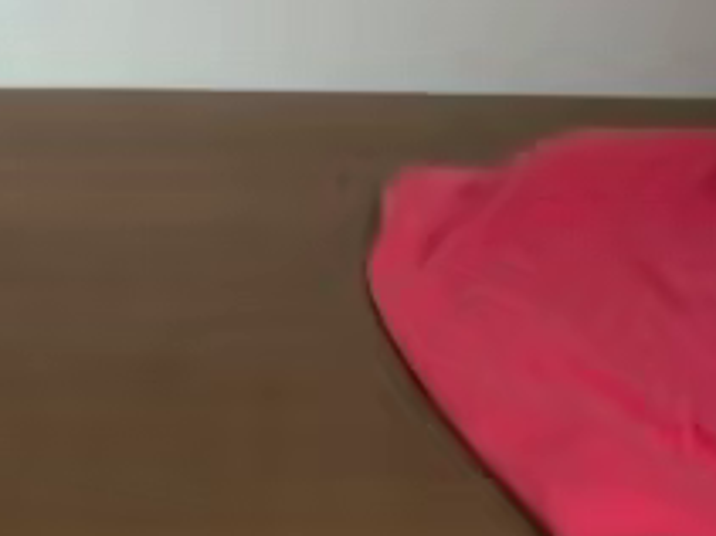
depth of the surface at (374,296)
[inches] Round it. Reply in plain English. Somewhere near 18 inches.
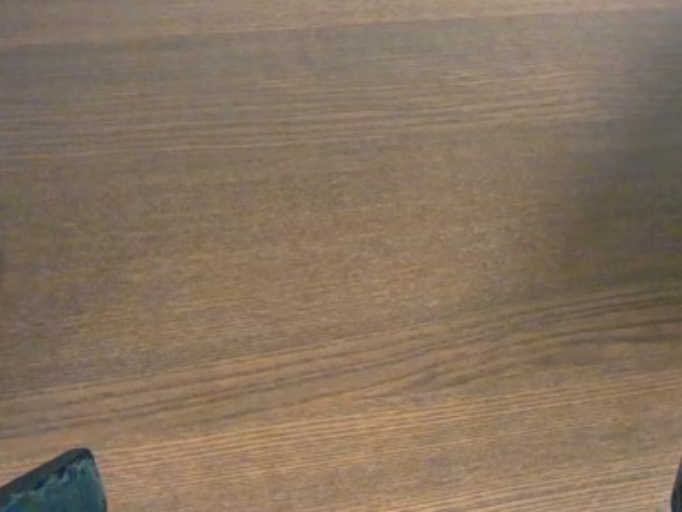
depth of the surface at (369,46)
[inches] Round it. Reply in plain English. Somewhere near 17 inches.
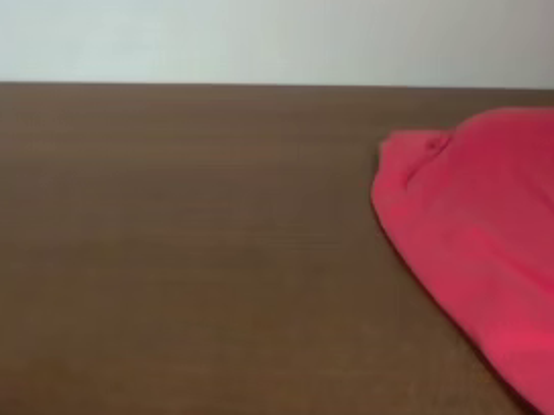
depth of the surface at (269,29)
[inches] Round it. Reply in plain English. Somewhere near 24 inches.
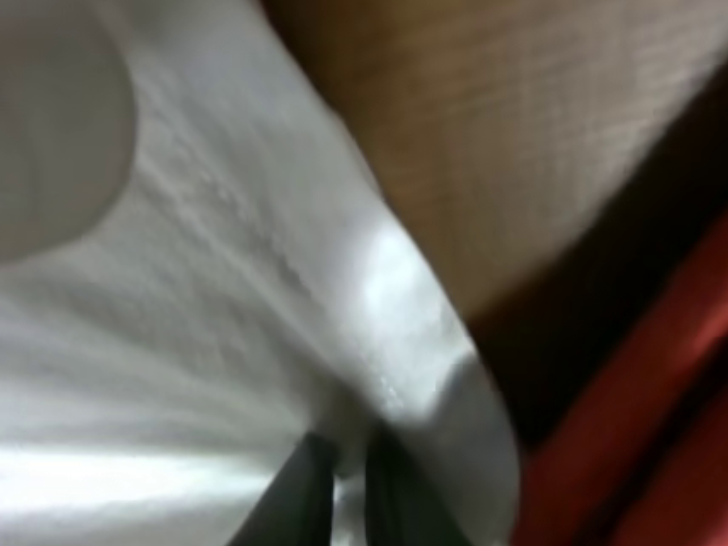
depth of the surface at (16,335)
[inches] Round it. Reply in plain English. Somewhere near 3 inches.
